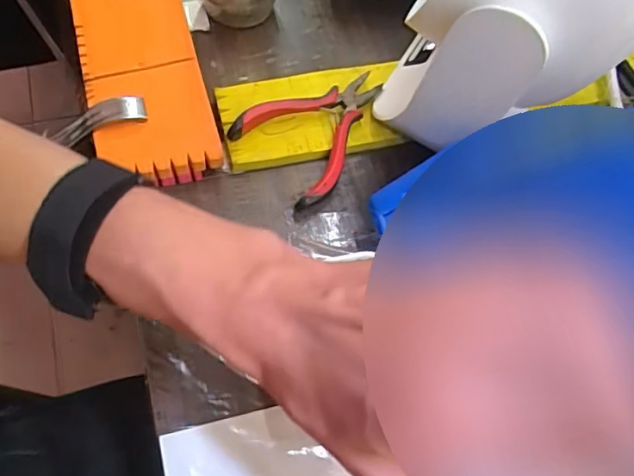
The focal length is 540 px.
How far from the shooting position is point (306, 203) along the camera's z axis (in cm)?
36.2

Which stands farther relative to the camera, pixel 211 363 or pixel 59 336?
pixel 59 336

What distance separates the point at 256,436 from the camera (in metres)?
0.311

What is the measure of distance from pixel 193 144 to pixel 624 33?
24.7 centimetres

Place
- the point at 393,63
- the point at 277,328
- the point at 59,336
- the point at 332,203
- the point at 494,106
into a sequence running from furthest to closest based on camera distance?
the point at 59,336, the point at 393,63, the point at 332,203, the point at 494,106, the point at 277,328

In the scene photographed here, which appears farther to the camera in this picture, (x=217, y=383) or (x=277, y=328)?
(x=217, y=383)

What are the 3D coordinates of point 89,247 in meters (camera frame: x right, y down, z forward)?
(-0.090, 0.004, 0.209)

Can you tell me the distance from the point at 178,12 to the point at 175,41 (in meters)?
0.031

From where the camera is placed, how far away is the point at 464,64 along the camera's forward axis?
295 mm

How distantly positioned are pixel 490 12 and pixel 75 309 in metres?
0.234

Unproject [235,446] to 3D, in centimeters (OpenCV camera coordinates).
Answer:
(-4.7, 11.9, 30.8)

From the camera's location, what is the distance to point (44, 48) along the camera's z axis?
682 millimetres

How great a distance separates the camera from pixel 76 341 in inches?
38.70

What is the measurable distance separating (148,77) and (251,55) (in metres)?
0.090

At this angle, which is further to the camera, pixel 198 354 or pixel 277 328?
pixel 198 354

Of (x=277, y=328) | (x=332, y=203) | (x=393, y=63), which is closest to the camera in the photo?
(x=277, y=328)

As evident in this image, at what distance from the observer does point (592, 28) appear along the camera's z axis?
26.2cm

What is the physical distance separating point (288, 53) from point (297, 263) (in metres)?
0.273

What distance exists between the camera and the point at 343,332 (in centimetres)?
18.5

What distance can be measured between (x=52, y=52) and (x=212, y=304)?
63.2 cm

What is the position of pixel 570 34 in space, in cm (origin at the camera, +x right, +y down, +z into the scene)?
(12.0, -9.6, 26.6)

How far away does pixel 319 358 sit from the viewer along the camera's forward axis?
0.616 ft

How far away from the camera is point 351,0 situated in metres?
0.469
